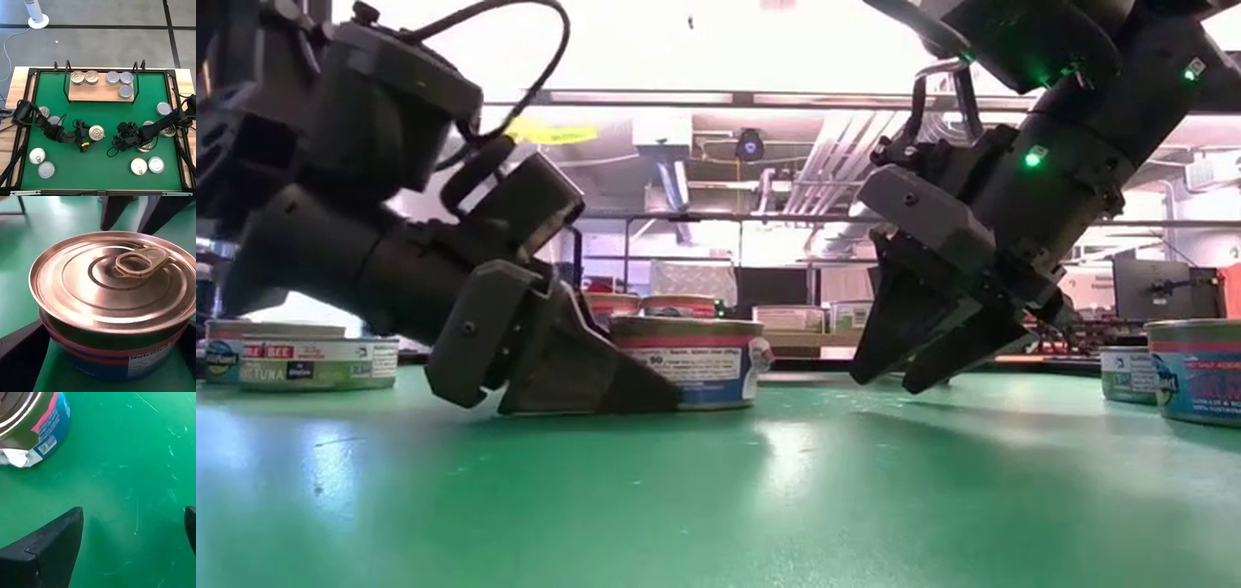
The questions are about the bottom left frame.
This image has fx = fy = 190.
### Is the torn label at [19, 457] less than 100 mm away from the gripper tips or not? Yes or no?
yes

